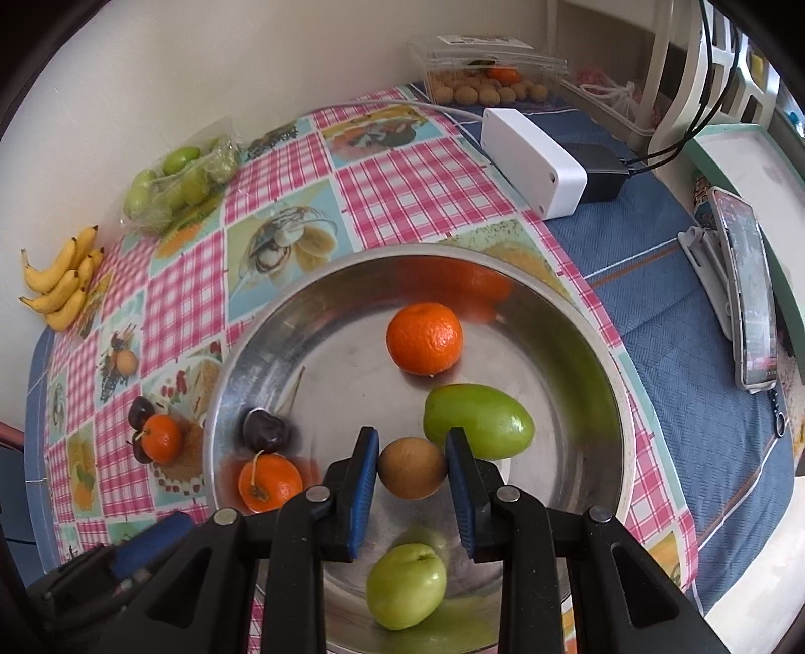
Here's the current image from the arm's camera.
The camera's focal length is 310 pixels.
Looking at the picture, what's the actual width of the small brown fruit seen at [412, 466], in meters? Use a full sentence.
Answer:
Edge to edge, the small brown fruit seen at [412, 466] spans 0.026 meters.
distance from camera to the small brown fruit seen at [412, 466], in meters? Use a full sentence.
Answer:
The small brown fruit seen at [412, 466] lies at roughly 0.110 meters from the camera.
From where this photo was taken, how far away is the steel bowl seen at [311, 359], in meters? Use a full sentence.
Answer:
Along the camera's viewing axis, the steel bowl seen at [311, 359] is 0.193 meters out.
How far does the camera sit from the green fruit seen at [498, 427], in meters? Use a full sentence.
Answer:
Seen from the camera, the green fruit seen at [498, 427] lies at a depth of 0.133 meters.
